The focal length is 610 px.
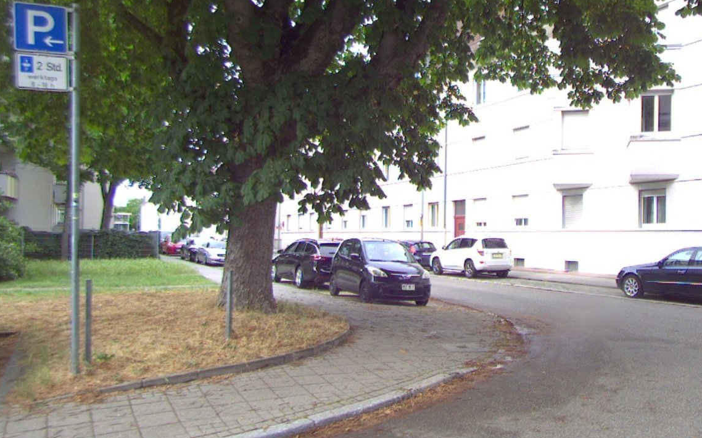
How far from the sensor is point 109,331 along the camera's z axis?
7.40m

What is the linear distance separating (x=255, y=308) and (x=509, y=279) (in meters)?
14.2

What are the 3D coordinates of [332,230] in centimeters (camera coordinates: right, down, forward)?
(-138, 85, 4824)

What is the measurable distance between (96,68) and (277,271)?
10.6 meters

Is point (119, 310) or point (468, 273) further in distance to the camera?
point (468, 273)

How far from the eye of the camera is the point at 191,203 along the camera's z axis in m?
7.93

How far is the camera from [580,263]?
23344 millimetres

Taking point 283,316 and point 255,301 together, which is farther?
point 255,301

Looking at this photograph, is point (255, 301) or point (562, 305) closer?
point (255, 301)

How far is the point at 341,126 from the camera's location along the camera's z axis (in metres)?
7.98

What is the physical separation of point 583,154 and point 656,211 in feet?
12.2

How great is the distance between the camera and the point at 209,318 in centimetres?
794

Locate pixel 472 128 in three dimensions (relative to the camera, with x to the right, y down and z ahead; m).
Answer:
(6.21, -4.44, 30.58)

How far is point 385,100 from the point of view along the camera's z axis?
7.83 meters

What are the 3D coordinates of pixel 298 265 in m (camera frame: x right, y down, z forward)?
(-1.53, 1.33, 18.53)

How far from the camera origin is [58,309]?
31.0 feet

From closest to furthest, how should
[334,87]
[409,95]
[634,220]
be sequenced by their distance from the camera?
[334,87] → [409,95] → [634,220]

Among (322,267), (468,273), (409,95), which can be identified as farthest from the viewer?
(468,273)

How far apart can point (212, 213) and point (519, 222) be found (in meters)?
21.2

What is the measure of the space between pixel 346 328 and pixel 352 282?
7.47 m

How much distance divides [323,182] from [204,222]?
228 centimetres

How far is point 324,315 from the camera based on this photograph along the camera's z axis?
345 inches

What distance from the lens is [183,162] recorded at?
8597 mm
